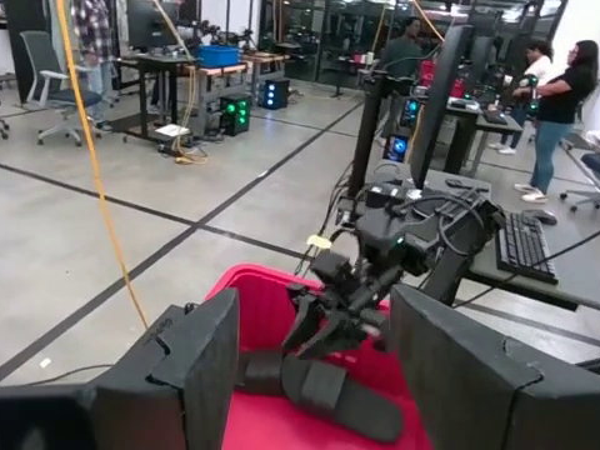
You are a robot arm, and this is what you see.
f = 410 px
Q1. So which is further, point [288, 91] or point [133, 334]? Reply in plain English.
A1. In this photo, of point [288, 91] and point [133, 334], the more distant one is point [288, 91].

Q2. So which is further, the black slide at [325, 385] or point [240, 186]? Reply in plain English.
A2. In this photo, of the black slide at [325, 385] and point [240, 186], the more distant one is point [240, 186].

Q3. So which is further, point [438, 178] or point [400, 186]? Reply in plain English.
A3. In this photo, of point [438, 178] and point [400, 186], the more distant one is point [438, 178].

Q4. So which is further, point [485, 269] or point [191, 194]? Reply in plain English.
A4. In this photo, of point [485, 269] and point [191, 194], the more distant one is point [191, 194].

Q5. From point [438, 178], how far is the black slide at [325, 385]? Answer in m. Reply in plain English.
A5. The real-world distance between point [438, 178] and the black slide at [325, 385] is approximately 1.1 m.

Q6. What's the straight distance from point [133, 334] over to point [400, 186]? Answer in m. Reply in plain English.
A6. Between point [133, 334] and point [400, 186], the distance is 1.5 m.

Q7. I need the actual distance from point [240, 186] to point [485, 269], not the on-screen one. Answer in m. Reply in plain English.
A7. The vector from point [240, 186] to point [485, 269] has a length of 2.8 m.

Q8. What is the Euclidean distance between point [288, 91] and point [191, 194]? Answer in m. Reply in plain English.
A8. The actual distance between point [288, 91] and point [191, 194] is close to 3.5 m.

